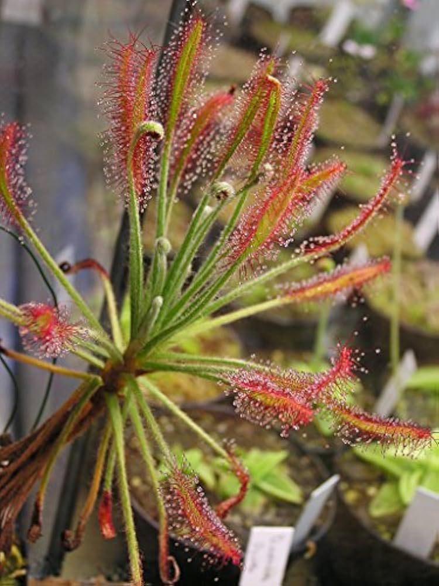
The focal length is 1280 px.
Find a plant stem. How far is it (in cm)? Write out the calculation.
Position in the image: (395, 290)
Edge pixels: (394, 375), (400, 204)
Size in the image = √((400 - 394)² + (375 - 204)²) = 171 px
Real size ≈ 9.5 cm
Depth = focal length × real size / size in the image = 1280 × 9.5 / 171 = 71.1 cm
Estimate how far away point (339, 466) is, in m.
0.674
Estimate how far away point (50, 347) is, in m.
0.427
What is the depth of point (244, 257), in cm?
44.3
